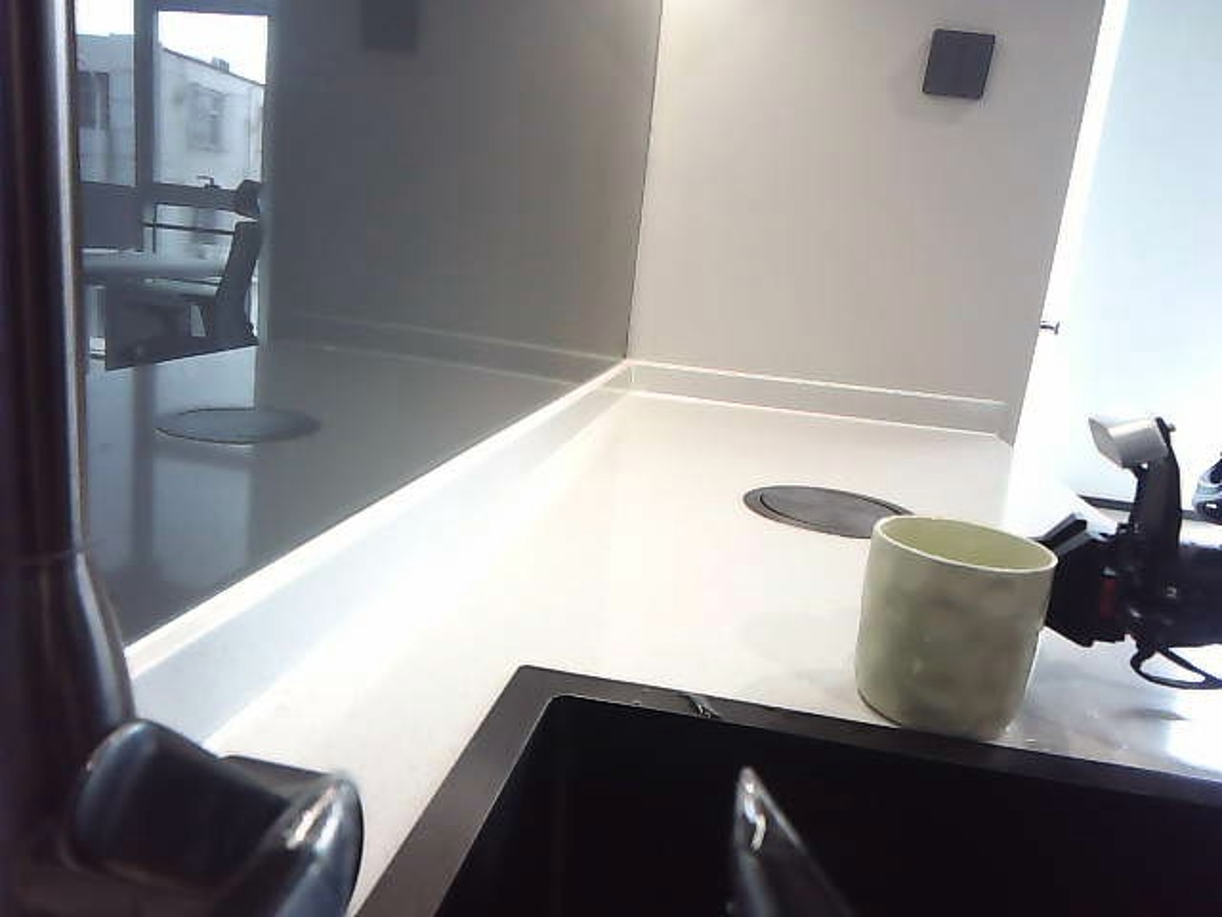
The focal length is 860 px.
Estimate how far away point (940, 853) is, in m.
0.413
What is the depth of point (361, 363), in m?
0.522
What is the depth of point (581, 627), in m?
0.527
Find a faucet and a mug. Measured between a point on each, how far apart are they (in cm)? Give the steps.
Faucet: at (125, 820), depth ≈ 13.6 cm
Mug: at (957, 591), depth ≈ 41.9 cm
Gap in the image plane ≈ 23.8 cm
Depth gap = 41.9 − 13.6 = 28.3 cm
Straight-line distance = √(gap in the image plane² + depth gap²) = √(23.8² + 28.3²) = 37.0 cm
